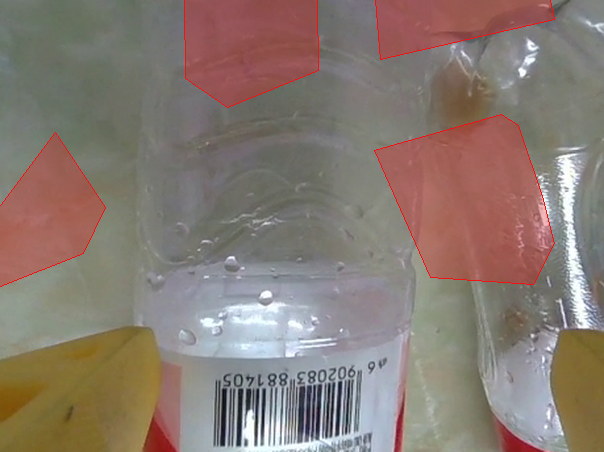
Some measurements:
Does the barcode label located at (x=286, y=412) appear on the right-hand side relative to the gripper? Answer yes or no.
no

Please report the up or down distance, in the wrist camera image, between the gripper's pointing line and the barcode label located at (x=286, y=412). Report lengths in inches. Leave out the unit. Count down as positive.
+0.6

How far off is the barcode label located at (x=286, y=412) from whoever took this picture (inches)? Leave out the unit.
3.8

